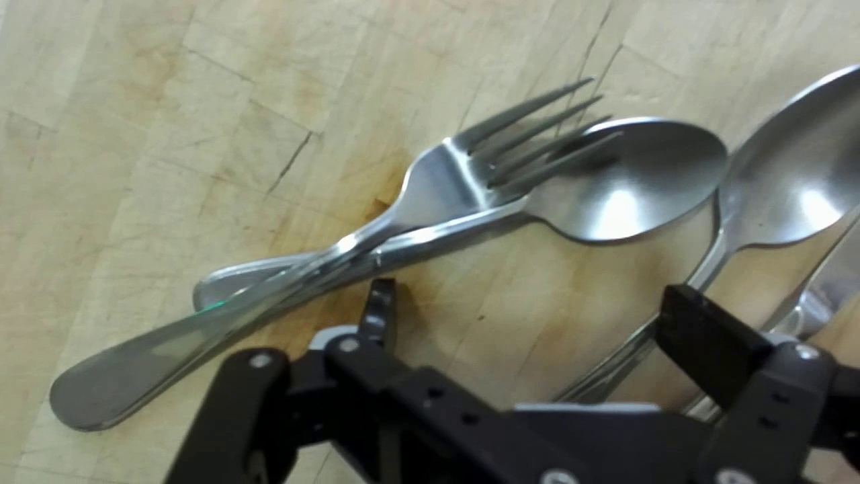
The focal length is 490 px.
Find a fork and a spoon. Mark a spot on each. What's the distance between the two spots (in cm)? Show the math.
Fork: at (439, 185), depth ≈ 14.9 cm
Spoon: at (792, 181), depth ≈ 15.8 cm
Difference in the image plane ≈ 11.3 cm
Depth difference = 15.8 - 14.9 = 0.9 cm
Total distance = √(difference in the image plane² + depth difference²) = √(11.3² + 0.9²) = 11.3 cm
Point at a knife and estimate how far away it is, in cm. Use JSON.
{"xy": [834, 275], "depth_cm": 16.7}
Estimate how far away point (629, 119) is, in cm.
15.1
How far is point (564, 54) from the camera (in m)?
0.151
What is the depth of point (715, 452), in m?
0.074
